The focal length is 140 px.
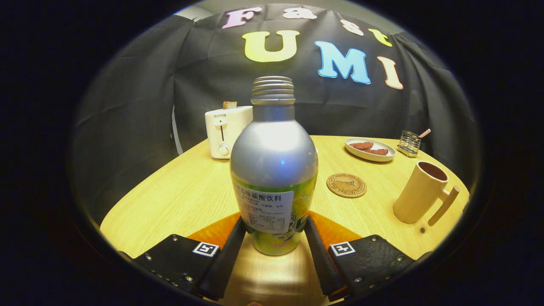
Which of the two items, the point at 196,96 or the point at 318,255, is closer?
the point at 318,255

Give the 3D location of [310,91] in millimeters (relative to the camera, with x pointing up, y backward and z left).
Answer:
(391, -619, -175)

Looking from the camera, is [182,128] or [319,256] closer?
[319,256]

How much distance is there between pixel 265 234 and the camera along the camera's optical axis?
0.101m

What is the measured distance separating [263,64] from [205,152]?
0.574 meters

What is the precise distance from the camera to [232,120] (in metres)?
0.320

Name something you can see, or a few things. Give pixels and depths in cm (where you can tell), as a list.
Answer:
- cup (420,193)
- coaster (346,185): 24.3 cm
- table (178,199): 20.3 cm
- bottle (274,170): 7.5 cm

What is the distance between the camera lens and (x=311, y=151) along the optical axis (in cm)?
8.6

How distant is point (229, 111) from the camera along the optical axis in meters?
0.310

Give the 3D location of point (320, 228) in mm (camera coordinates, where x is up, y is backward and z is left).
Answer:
(-68, -101, -38)

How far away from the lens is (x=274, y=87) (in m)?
0.073

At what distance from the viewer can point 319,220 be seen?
11.5 centimetres

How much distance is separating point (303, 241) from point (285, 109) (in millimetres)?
169

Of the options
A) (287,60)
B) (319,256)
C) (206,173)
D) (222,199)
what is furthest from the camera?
(287,60)

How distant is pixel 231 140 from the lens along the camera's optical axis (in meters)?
0.342

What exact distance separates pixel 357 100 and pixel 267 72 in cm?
51.2

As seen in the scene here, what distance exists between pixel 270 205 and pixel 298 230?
55 mm

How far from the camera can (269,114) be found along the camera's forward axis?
8.0cm
